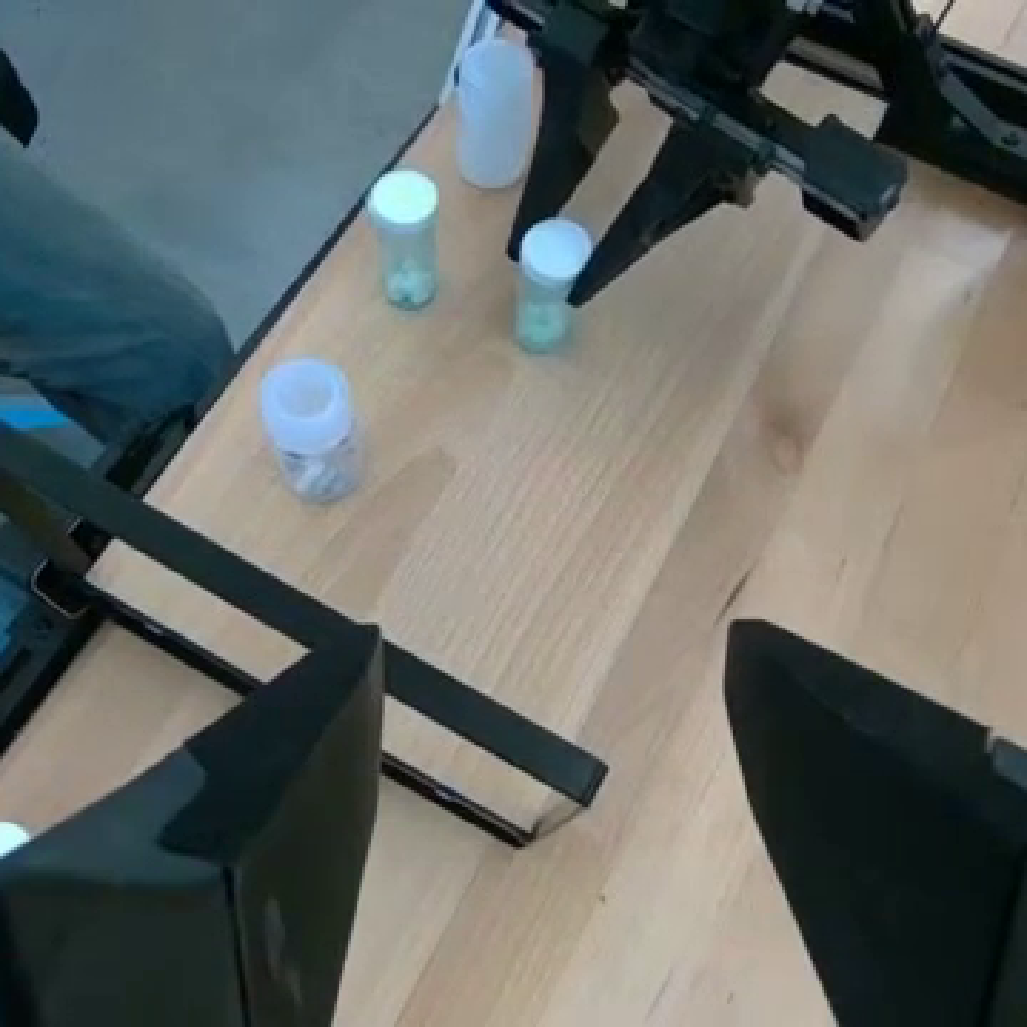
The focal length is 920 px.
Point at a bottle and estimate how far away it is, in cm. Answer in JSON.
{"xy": [309, 423], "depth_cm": 32.2}
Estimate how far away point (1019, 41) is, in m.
0.556
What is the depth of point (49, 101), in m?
1.595
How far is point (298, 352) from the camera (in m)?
0.402
